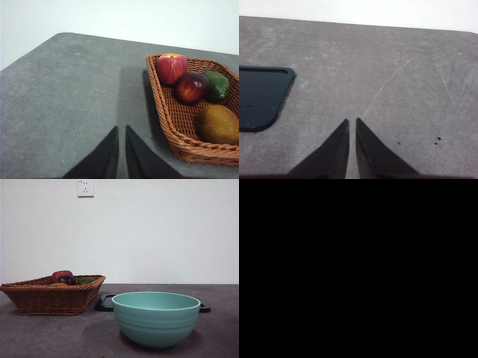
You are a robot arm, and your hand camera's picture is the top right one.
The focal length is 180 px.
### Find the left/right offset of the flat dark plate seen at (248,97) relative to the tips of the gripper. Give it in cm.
17.1 left

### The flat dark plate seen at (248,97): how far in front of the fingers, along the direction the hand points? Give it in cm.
17.1

